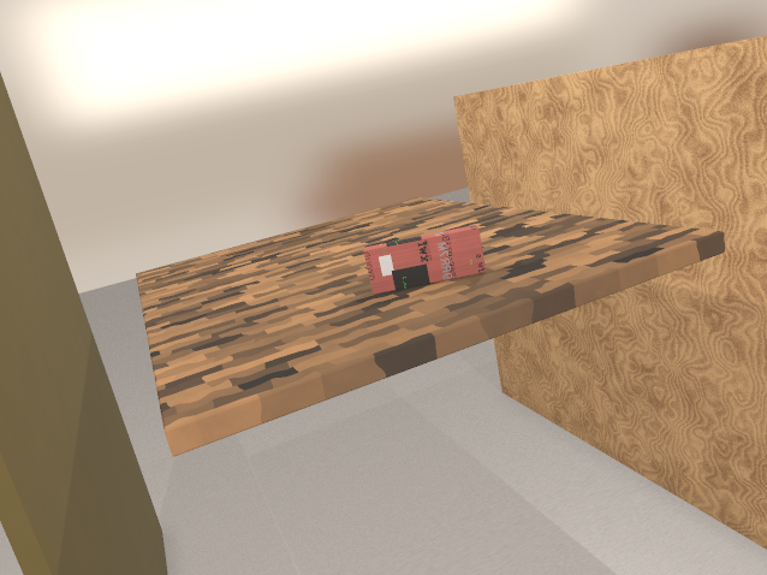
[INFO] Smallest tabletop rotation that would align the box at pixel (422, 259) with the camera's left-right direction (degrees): 1 deg
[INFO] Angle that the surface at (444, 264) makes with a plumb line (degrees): 0 deg
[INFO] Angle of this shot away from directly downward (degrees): 74 deg
